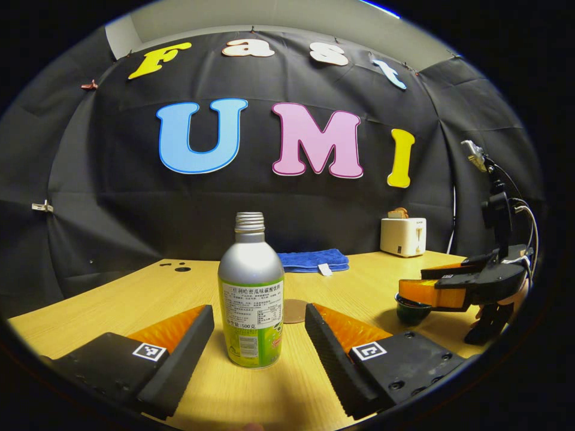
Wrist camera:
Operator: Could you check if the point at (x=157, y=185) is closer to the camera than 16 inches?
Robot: No
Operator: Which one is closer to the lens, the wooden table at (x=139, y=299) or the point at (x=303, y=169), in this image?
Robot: wooden table at (x=139, y=299)
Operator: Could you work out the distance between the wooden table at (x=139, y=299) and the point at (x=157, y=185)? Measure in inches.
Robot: 16.6
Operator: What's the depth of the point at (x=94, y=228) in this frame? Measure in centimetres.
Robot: 41.0
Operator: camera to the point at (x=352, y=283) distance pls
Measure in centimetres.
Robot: 43.4
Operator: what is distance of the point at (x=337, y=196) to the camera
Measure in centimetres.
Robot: 67.2
